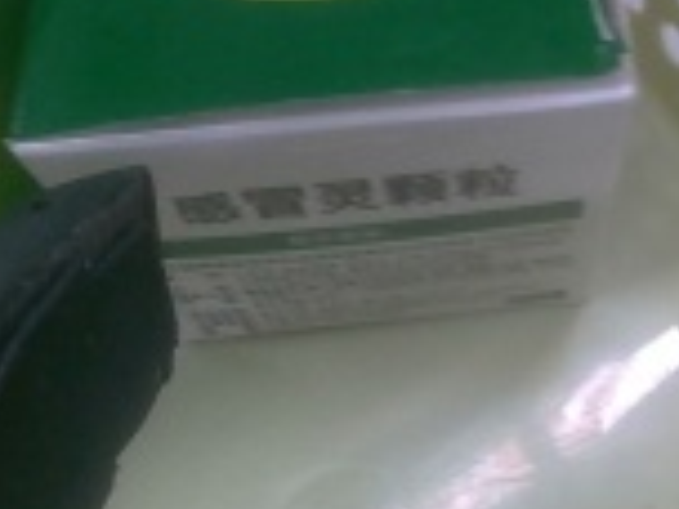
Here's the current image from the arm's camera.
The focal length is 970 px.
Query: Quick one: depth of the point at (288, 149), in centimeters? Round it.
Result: Depth: 12 centimeters.
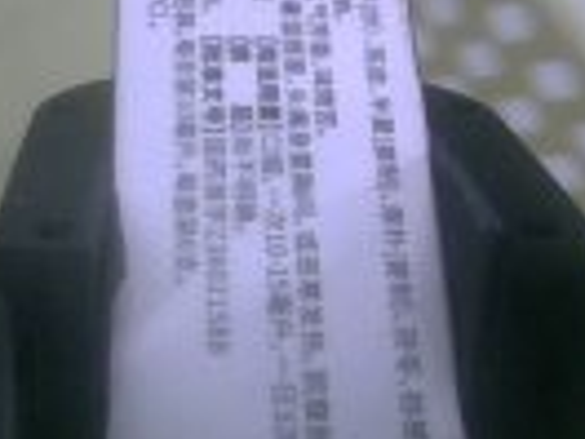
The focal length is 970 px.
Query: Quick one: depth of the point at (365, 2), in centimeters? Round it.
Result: Depth: 10 centimeters.
